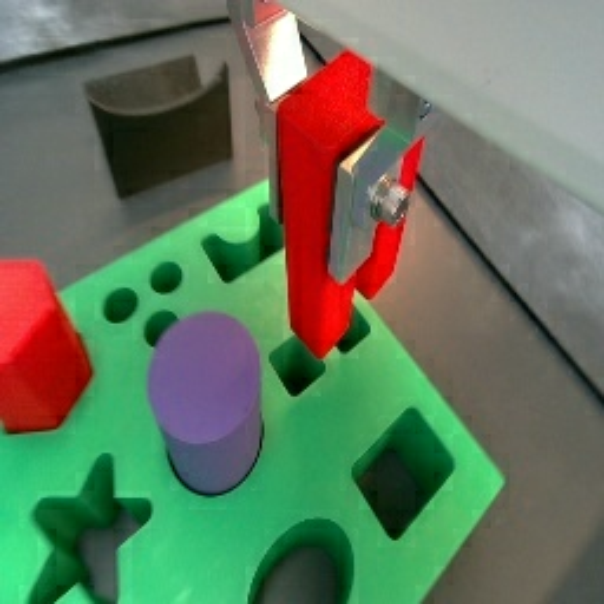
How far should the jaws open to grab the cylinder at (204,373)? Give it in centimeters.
about 4.4 cm
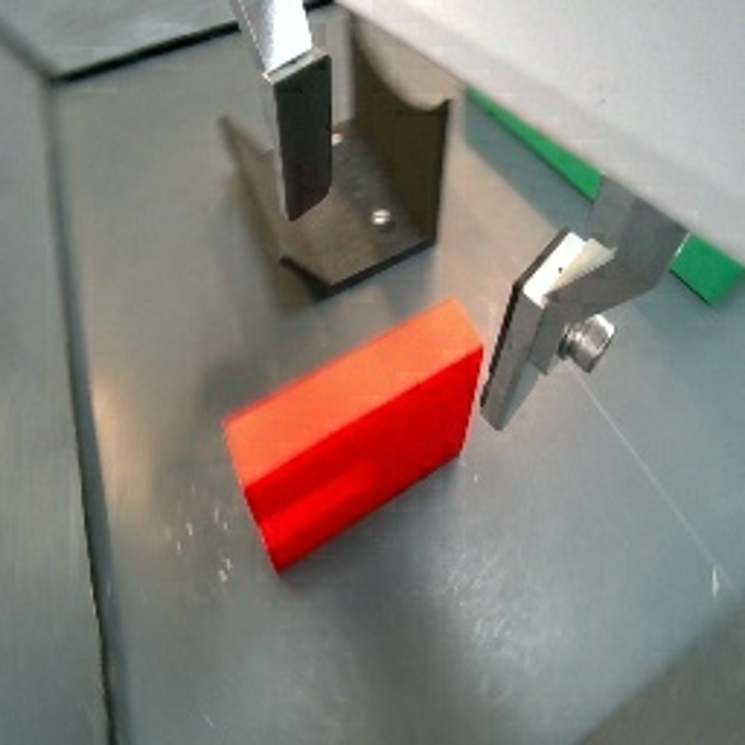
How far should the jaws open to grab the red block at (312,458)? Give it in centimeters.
about 6.5 cm
